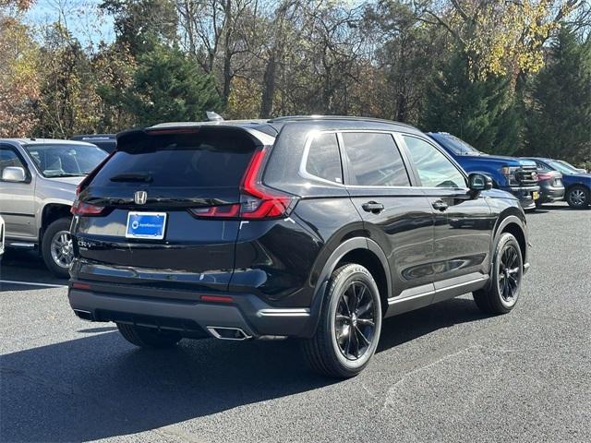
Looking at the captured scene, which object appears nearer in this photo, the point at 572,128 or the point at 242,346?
the point at 242,346

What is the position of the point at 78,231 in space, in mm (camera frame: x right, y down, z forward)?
(-1568, 70, 5145)

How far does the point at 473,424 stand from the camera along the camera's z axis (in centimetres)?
420

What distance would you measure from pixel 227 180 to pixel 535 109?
33.2 metres

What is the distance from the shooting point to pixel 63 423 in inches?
167

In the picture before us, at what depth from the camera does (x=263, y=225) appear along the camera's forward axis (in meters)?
4.43

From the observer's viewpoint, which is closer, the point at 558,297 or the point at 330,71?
the point at 558,297

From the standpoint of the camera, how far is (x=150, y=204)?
4676 mm

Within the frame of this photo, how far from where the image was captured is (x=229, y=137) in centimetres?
474

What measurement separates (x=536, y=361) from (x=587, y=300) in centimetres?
258

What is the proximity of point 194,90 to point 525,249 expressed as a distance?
24774 millimetres

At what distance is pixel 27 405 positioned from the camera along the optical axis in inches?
179

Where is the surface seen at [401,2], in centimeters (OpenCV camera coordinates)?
(504, -1045, 3400)

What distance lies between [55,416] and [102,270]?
3.32 ft

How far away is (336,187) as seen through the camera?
16.3 feet

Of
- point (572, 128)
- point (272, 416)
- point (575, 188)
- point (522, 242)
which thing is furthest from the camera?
point (572, 128)

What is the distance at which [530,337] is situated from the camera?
6129 mm

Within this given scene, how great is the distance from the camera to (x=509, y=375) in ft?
16.7

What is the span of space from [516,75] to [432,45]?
15.2 ft

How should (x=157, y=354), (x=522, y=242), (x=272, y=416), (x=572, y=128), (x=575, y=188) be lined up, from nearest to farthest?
1. (x=272, y=416)
2. (x=157, y=354)
3. (x=522, y=242)
4. (x=575, y=188)
5. (x=572, y=128)

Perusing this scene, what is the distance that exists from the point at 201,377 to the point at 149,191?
142cm

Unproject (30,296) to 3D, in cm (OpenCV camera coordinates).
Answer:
(-304, 86, 816)

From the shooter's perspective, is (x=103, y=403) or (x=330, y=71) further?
(x=330, y=71)
